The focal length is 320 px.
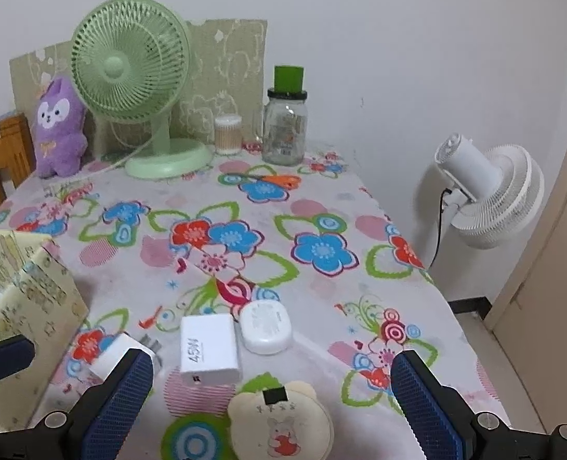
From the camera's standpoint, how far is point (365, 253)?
388mm

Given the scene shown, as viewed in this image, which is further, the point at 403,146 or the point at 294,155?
the point at 403,146

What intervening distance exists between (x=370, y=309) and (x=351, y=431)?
0.134 metres

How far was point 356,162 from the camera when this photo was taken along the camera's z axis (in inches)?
30.38

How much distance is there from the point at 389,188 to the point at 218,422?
2.469 ft

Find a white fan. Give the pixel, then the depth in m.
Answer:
(489,188), 0.624 m

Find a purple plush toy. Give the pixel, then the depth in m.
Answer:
[58, 126], 0.500 m

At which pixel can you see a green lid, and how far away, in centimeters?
[289, 79], 51.4 centimeters

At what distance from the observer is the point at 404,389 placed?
0.314 ft

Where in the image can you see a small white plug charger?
(113, 358)

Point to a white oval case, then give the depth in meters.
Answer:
(267, 327), 0.259 meters

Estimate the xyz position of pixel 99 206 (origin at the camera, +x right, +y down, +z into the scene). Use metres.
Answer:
(-0.286, -0.043, 0.440)

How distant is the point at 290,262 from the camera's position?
14.24 inches

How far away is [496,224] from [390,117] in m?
0.349

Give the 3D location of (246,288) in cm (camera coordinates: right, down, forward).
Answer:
(-3.8, 5.9, 32.2)

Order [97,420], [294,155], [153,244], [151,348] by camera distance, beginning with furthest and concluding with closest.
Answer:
[294,155] → [153,244] → [151,348] → [97,420]

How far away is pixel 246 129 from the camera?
2.251 feet

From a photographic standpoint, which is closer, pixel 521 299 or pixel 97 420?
pixel 97 420

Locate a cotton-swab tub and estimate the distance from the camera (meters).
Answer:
[228, 134], 0.610 meters

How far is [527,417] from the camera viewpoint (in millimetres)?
827

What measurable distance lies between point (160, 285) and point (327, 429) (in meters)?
0.218

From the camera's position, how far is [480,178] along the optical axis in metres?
0.624

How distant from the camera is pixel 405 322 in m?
0.296
